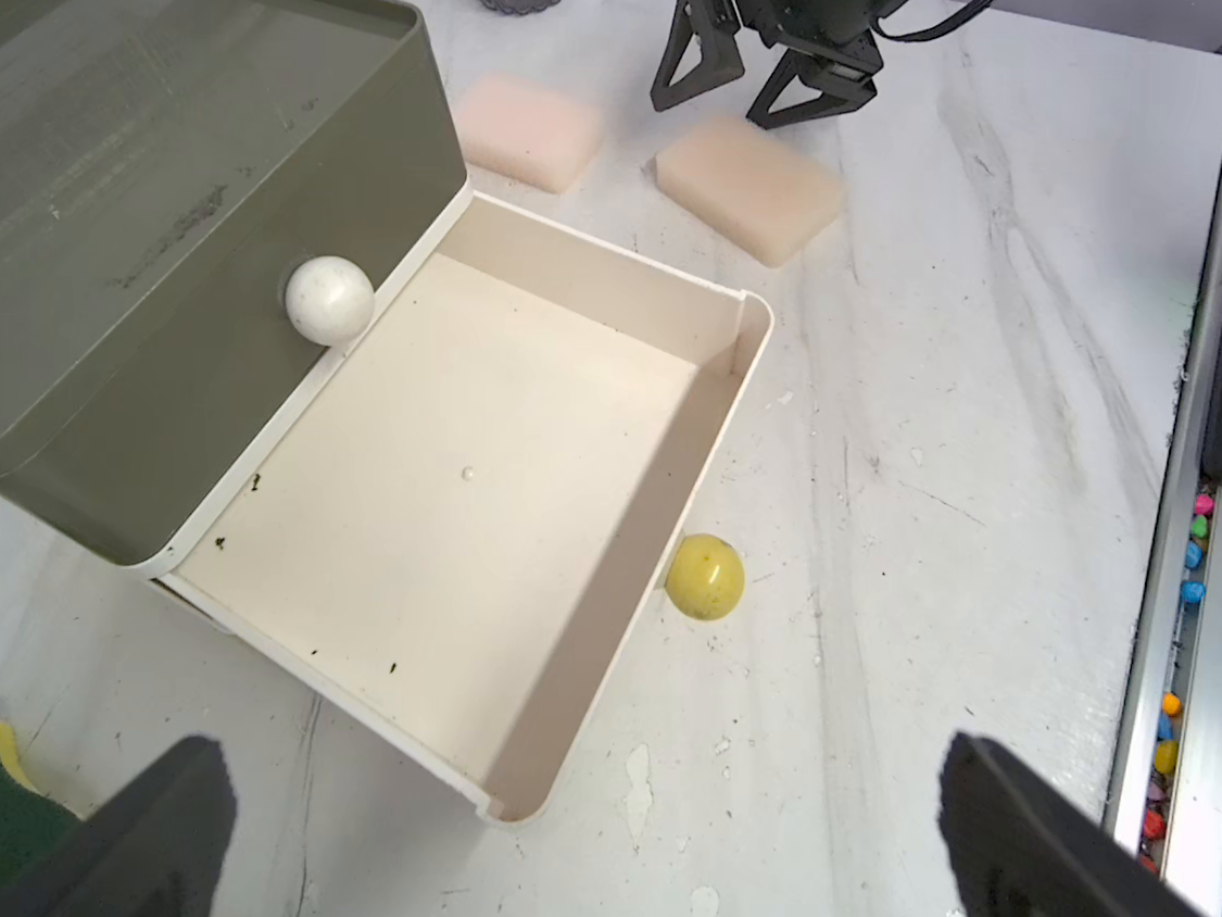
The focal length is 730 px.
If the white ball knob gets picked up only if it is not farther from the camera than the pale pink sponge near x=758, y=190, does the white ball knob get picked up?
Yes.
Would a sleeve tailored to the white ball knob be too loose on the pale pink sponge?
No.
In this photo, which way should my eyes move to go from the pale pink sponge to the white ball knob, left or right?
Left.
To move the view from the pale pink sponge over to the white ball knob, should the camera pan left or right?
Left.
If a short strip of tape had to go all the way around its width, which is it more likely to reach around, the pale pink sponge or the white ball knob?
The white ball knob.
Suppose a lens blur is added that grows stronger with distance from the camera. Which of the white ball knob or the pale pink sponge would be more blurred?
The pale pink sponge.
